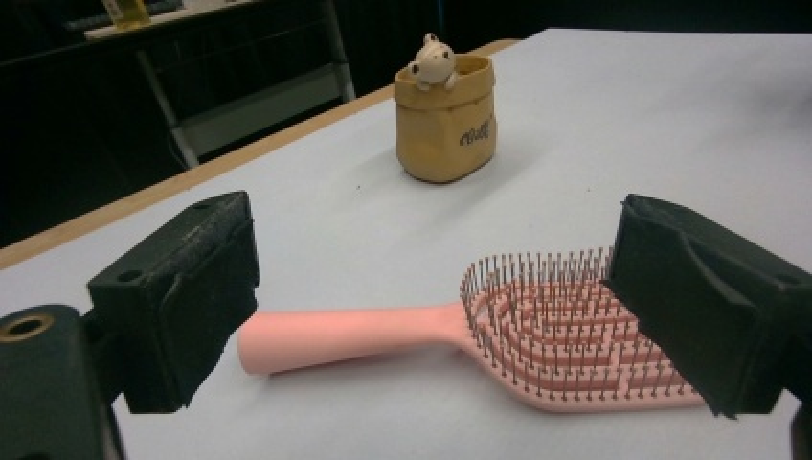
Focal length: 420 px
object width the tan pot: 7.4 cm.
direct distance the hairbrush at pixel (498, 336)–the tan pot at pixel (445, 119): 17.1 cm.
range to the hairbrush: 18.1 cm.
